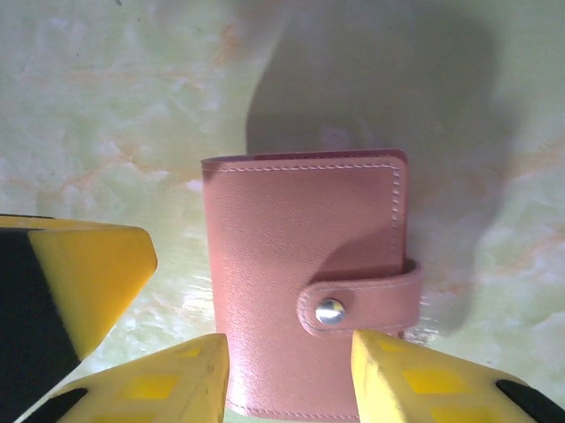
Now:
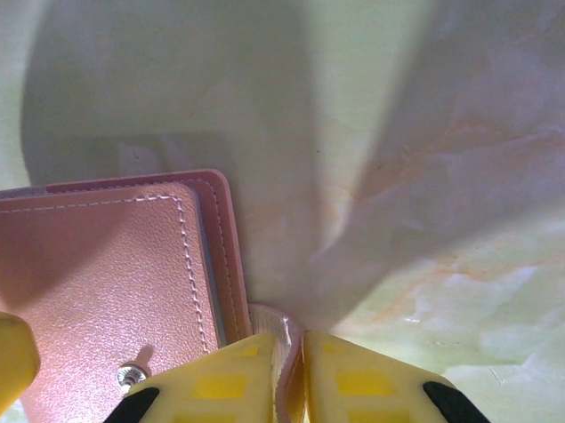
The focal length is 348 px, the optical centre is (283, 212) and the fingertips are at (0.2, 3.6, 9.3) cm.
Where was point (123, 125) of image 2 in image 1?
[330, 111]
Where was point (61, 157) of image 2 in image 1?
[275, 132]
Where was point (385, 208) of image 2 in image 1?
[523, 187]
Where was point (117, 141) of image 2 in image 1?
[321, 123]
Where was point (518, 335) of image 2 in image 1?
out of view
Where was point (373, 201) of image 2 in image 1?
[515, 181]
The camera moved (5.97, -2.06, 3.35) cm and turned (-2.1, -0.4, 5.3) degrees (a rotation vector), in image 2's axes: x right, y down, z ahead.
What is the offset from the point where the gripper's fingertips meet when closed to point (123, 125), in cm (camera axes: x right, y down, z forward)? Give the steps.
Same point in image 1: (330, 111)
Lens distortion: small
Corrected for the turn = (330, 111) rotated by (2.1, 0.4, -5.3) degrees = (323, 93)
Parallax in x = 323 - 123 = 200 px
Pixels from centre = 323 - 283 = 40 px
Depth = (focal length * move right - pixels from centre * move ahead) / parallax = (348 * 5.97 - 40 * 3.35) / 200 = (2077.56 - 134) / 200 = 1943.56 / 200 = 9.7 cm
Right of the camera = (x - centre x) * depth / focal length = (123 - 283) * 9.7 / 348 = -4.5 cm
Down from the camera = (y - centre y) * depth / focal length = (125 - 212) * 9.7 / 348 = -2.4 cm
From the fingertips = (right, down, depth) - fingertips = (-4.5, -2.4, 9.7) - (0.2, 3.6, 9.3) = (-4.7, -6.0, 0.4) cm
Would the fingertips close on that exact spot? no
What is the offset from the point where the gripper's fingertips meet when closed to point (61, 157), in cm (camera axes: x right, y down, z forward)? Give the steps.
Same point in image 1: (275, 132)
Lens distortion: small
Corrected for the turn = (275, 132) rotated by (2.1, 0.4, -5.3) degrees = (269, 119)
Parallax in x = 269 - 61 = 208 px
Pixels from centre = 269 - 283 = -14 px
Depth = (focal length * move right - pixels from centre * move ahead) / parallax = (348 * 5.97 - (-14) * 3.35) / 208 = (2077.56 - (-46.9)) / 208 = 2124.46 / 208 = 10.2 cm
Right of the camera = (x - centre x) * depth / focal length = (61 - 283) * 10.2 / 348 = -6.5 cm
Down from the camera = (y - centre y) * depth / focal length = (157 - 212) * 10.2 / 348 = -1.6 cm
From the fingertips = (right, down, depth) - fingertips = (-6.5, -1.6, 10.2) - (0.2, 3.6, 9.3) = (-6.7, -5.2, 0.9) cm
Would the fingertips close on that exact spot? no
